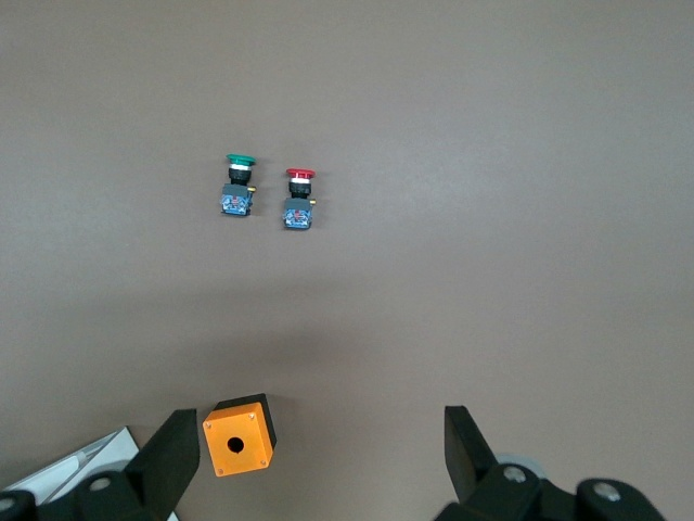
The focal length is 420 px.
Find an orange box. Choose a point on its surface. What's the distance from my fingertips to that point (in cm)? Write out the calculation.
Where the fingertips would meet: pixel (321, 415), depth ≈ 16.4 cm
Orange box: pixel (239, 435), depth ≈ 54.8 cm
Forward = object depth - fingertip depth = 54.8 - 16.4 = 38.4 cm
Right of the fingertips ≈ -13.4 cm
Down from the fingertips ≈ 16.8 cm
Total distance = √(forward² + right² + down²) = √(38.4² + (-13.4)² + 16.8²) = 44.0 cm
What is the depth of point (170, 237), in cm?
58.5
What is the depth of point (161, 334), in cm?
59.9
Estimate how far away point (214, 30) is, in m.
0.555
